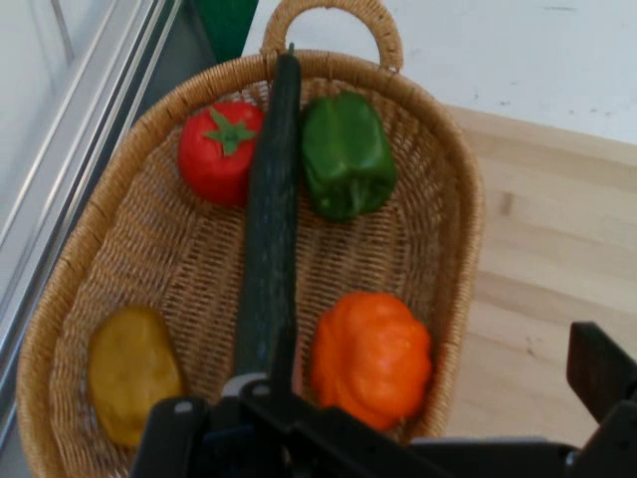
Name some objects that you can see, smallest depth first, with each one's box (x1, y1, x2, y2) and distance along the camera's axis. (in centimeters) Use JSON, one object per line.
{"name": "orange pumpkin", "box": [312, 293, 432, 430], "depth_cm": 34.5}
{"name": "green cucumber", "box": [233, 46, 302, 376], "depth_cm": 36.5}
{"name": "yellow potato", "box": [88, 306, 186, 446], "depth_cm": 37.6}
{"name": "green bell pepper", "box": [302, 92, 397, 222], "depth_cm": 41.0}
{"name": "red tomato", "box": [178, 103, 264, 206], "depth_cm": 42.7}
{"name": "wicker basket", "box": [17, 0, 484, 478], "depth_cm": 45.6}

